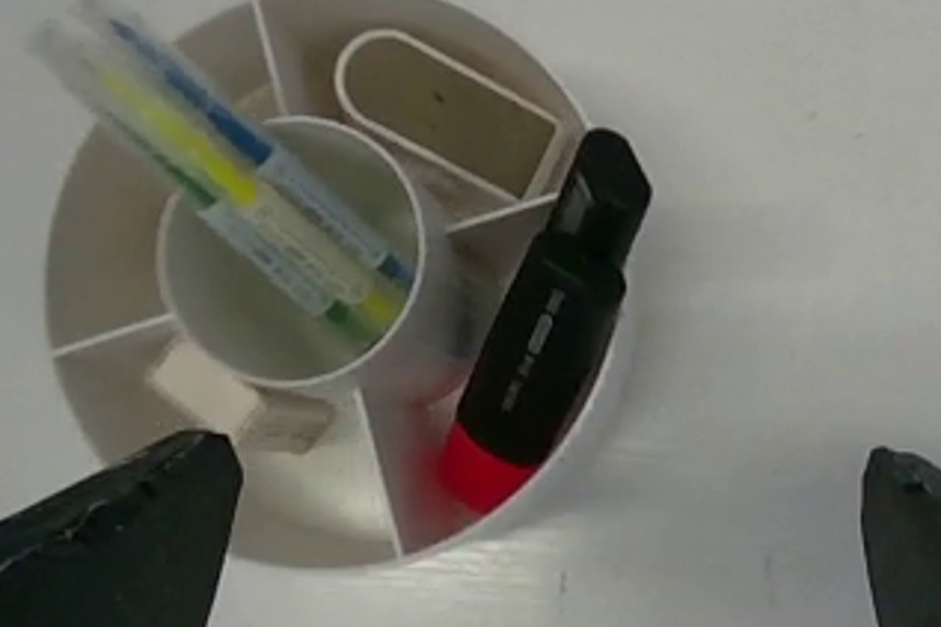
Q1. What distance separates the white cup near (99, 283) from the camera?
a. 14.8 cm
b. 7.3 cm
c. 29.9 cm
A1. c.

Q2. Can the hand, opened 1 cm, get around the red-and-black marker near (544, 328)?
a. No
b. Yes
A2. a.

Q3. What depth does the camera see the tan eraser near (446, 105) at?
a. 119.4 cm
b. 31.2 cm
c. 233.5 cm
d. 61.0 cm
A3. b.

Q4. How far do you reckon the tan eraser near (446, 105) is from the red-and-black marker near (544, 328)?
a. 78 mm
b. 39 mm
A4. a.

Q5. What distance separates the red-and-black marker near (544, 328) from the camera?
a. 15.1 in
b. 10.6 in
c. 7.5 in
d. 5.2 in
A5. b.

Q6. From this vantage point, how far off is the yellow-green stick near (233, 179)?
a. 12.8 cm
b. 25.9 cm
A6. b.

